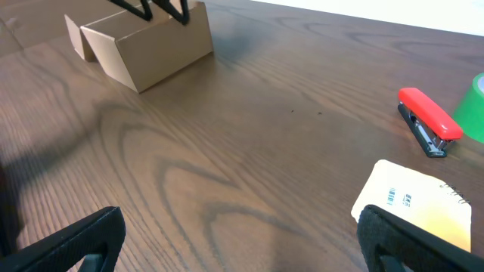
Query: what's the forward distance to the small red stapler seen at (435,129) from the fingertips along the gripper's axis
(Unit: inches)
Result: 6.6 inches
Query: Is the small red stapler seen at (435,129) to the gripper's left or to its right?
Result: right
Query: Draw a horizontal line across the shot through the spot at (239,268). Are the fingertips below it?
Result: no
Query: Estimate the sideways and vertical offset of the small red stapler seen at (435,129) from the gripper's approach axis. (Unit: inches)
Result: right by 8.2 inches and down by 1.2 inches
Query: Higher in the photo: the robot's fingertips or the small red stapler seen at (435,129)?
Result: the small red stapler seen at (435,129)
